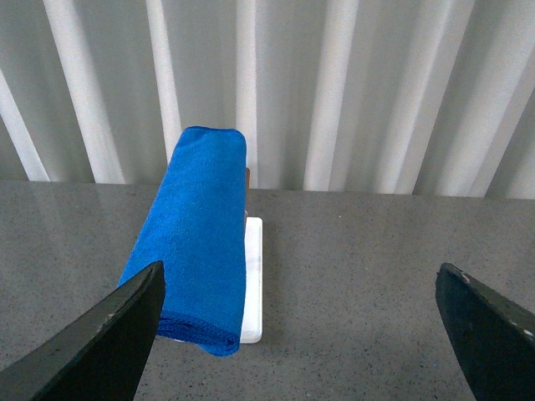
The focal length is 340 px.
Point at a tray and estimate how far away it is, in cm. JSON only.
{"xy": [253, 285], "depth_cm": 46.5}
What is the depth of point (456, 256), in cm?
54.6
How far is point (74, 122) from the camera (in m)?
0.647
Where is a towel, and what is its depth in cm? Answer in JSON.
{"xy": [196, 234], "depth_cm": 31.2}
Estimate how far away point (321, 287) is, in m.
0.471
